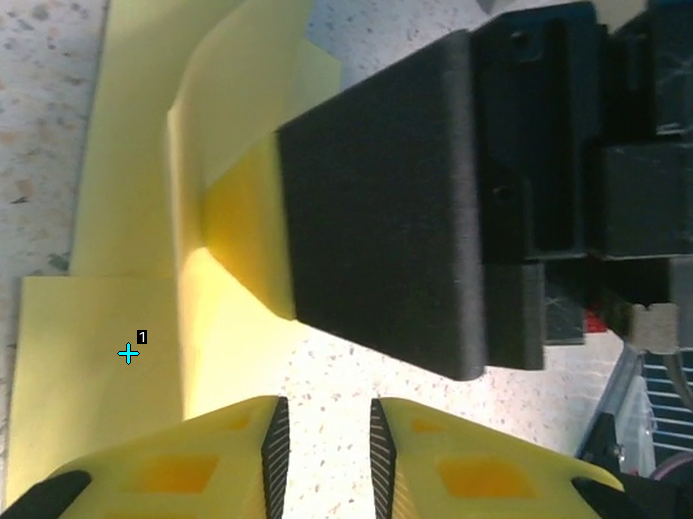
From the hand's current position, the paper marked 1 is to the left.
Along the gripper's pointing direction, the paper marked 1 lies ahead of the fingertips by 0.032 meters.
